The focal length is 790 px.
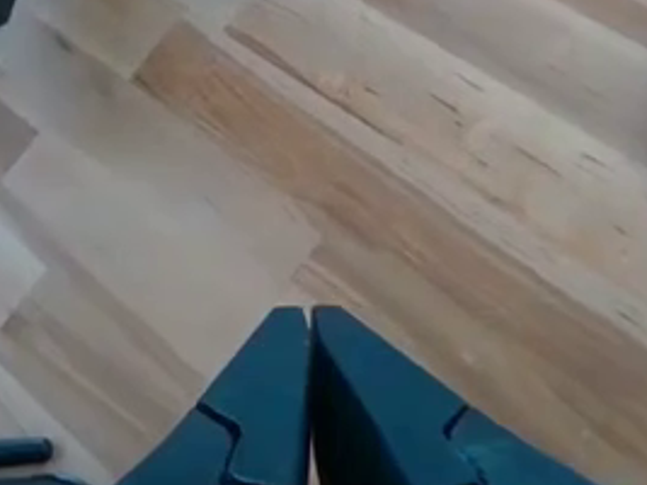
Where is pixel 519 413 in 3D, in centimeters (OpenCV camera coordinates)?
(7.0, 6.2, 29.7)

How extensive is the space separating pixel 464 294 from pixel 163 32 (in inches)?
7.09

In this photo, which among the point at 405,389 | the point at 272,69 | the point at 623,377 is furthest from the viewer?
the point at 272,69

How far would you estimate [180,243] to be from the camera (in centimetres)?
33.0

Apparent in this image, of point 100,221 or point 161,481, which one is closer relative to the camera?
point 161,481

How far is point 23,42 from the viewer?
0.366 m

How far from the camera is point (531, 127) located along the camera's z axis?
0.324 meters

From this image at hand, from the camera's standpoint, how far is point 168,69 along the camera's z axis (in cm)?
35.1

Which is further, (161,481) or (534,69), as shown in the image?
(534,69)

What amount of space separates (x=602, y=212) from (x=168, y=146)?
0.180 metres

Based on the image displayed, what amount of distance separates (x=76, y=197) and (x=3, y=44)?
0.309 feet

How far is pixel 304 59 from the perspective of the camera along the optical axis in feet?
1.130

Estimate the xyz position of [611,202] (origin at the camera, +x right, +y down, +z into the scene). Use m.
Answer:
(0.109, -0.016, 0.313)

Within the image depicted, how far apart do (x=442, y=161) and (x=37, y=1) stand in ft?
0.700

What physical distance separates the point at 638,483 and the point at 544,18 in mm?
185

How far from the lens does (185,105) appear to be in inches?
13.61

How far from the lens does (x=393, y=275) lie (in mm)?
315

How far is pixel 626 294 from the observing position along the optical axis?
0.303m

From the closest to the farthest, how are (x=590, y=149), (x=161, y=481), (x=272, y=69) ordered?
(x=161, y=481) < (x=590, y=149) < (x=272, y=69)

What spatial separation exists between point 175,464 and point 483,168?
27.4 cm

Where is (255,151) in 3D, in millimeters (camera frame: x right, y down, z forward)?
(-30, -39, 336)

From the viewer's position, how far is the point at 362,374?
8.4 cm

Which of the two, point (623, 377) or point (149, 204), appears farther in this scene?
point (149, 204)
